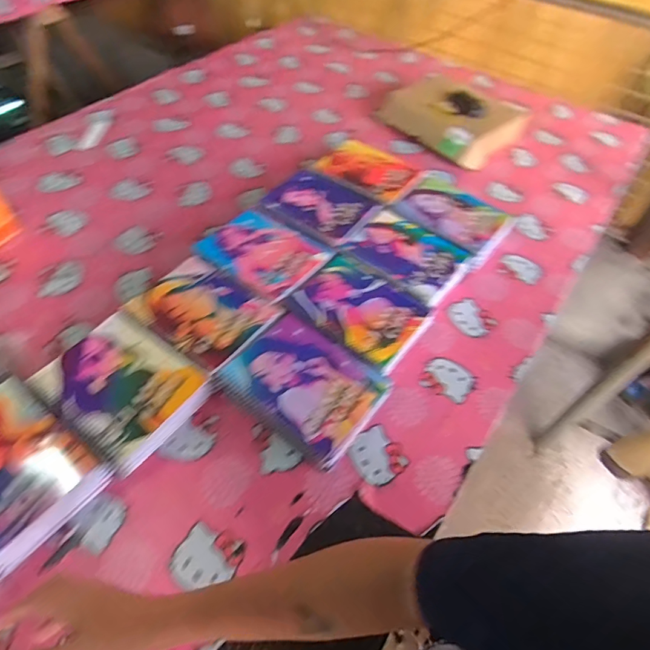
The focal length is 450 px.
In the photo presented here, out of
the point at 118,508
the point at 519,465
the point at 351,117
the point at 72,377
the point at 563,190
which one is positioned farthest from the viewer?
the point at 519,465

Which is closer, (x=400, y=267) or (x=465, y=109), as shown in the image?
(x=400, y=267)

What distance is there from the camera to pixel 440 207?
3.006 ft

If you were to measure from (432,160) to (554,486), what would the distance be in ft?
4.15

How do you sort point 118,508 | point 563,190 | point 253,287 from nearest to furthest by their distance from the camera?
point 118,508, point 253,287, point 563,190

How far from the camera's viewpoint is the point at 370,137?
1.23m

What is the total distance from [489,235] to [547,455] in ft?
3.72

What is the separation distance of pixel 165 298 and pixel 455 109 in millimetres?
866

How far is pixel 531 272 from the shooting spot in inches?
35.71

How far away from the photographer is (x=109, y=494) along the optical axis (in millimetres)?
585

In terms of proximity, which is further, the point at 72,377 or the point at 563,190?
the point at 563,190

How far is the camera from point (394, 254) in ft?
2.72

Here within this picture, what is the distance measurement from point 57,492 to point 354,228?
63.2 centimetres

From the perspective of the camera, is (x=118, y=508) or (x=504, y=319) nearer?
(x=118, y=508)

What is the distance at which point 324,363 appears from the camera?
66.4 centimetres

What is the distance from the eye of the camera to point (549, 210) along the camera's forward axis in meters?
1.07

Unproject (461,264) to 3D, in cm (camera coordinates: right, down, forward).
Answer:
(25.2, -11.1, 82.9)

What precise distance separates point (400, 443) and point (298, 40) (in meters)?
1.59

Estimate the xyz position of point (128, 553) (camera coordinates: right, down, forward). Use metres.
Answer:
(-0.239, 0.277, 0.544)

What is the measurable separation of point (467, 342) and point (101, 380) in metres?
0.58

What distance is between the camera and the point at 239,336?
69.6 centimetres

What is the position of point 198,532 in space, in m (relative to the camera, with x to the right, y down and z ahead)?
(-0.160, 0.262, 0.566)

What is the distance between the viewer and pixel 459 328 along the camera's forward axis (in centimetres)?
80.1
